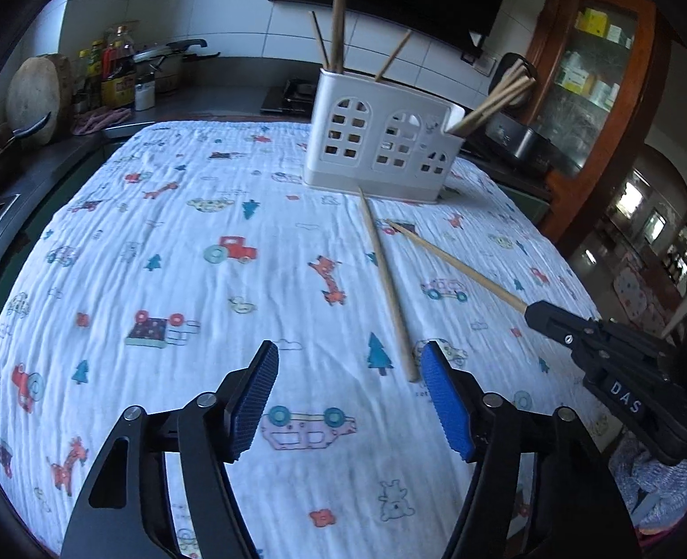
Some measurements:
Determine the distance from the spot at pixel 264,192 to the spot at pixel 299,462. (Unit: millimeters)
About 266 mm.
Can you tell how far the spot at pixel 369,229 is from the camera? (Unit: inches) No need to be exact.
Around 11 in.
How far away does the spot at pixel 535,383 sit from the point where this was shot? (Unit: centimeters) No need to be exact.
It's about 19 cm away.
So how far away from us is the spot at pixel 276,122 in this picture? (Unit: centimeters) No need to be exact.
The camera is 46 cm from the spot at pixel 276,122.
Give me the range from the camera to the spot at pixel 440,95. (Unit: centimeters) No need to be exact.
About 99 cm.
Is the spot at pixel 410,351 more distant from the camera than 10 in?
no
